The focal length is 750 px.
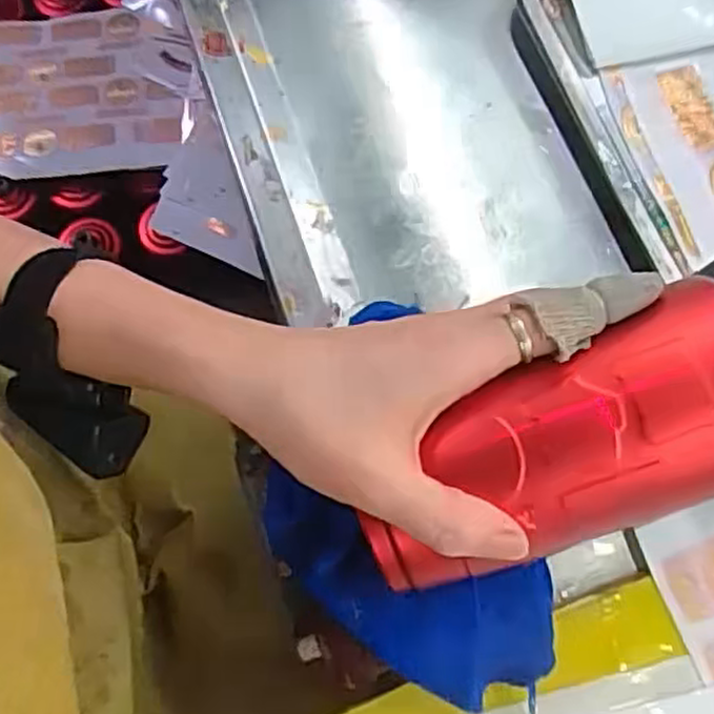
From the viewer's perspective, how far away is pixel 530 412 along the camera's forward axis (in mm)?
286

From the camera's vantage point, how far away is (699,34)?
482mm

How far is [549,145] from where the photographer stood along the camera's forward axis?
0.453 m

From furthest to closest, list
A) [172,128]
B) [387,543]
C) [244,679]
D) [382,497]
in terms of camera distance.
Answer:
[172,128], [244,679], [387,543], [382,497]

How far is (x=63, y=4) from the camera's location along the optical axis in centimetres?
92.1

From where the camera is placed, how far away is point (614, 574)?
1.301ft

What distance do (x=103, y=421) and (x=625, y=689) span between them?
0.275m

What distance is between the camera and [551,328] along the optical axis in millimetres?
282

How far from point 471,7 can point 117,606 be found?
42.6cm

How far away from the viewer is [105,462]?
351 mm

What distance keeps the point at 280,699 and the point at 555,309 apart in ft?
0.934

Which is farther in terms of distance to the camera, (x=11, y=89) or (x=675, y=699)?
(x=11, y=89)

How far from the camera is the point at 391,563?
1.006 feet

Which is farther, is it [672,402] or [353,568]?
[353,568]

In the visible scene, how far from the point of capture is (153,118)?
867mm

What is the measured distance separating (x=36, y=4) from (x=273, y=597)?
33.62 inches

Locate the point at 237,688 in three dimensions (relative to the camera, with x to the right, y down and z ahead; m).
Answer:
(-0.068, 0.185, 0.446)

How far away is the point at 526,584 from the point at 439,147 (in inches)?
9.85

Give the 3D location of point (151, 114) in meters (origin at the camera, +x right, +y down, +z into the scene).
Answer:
(-0.248, -0.294, 0.869)

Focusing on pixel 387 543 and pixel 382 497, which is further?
pixel 387 543

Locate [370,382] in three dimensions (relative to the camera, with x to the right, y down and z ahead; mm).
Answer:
(5, 8, 273)

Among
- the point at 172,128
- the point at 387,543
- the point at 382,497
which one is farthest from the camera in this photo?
the point at 172,128

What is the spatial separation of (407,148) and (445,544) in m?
0.262
